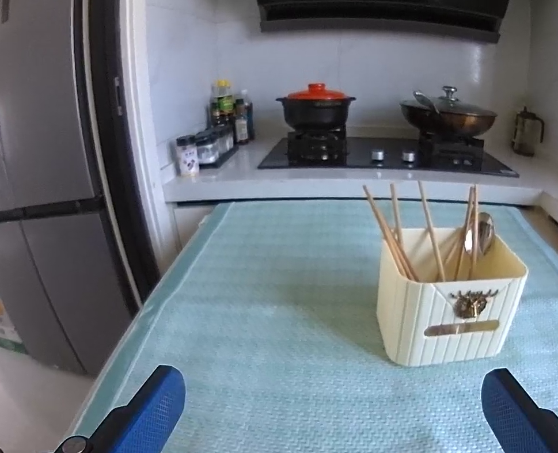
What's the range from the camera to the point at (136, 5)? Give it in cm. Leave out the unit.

69.8

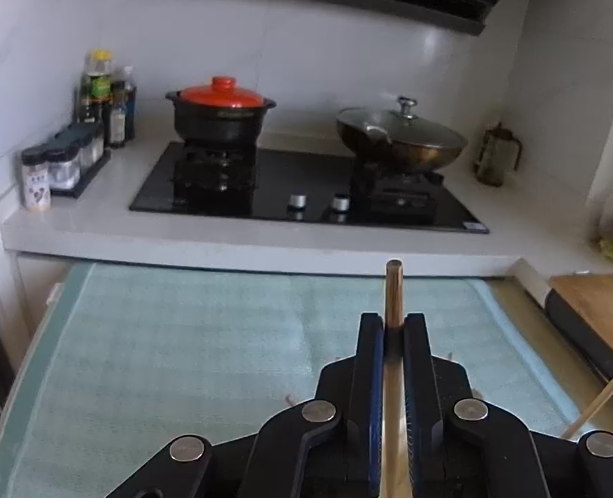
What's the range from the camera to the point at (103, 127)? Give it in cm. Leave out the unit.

92.0

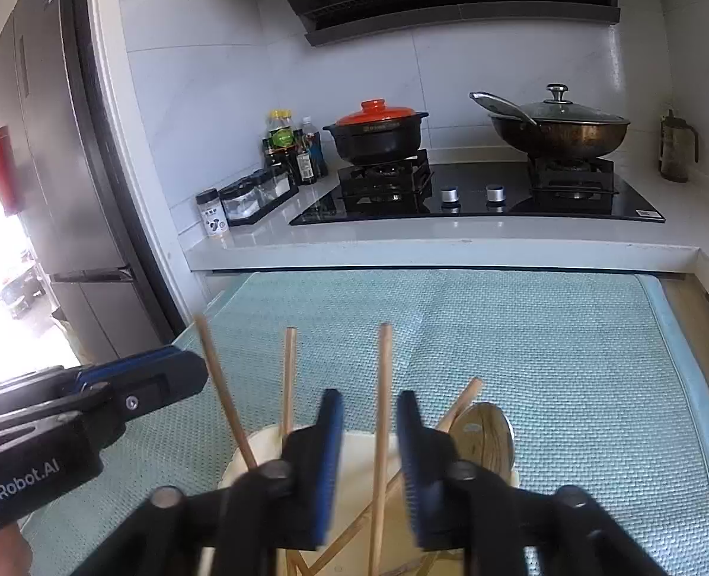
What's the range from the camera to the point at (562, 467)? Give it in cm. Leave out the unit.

25.5

